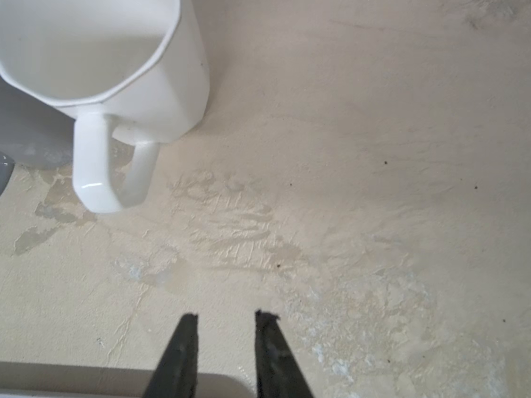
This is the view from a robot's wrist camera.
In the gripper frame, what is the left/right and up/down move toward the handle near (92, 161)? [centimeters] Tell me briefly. Shift 5.1 cm left and 2.9 cm up.
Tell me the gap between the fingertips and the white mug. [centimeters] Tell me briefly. The fingertips are 16.7 cm from the white mug.
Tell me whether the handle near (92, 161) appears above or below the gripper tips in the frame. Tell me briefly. In the frame, the handle near (92, 161) is above the gripper tips.
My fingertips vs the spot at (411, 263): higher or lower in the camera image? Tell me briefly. The fingertips are lower in the camera image.
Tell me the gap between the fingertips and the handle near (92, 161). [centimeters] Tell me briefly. The fingertips are 7.7 cm from the handle near (92, 161).
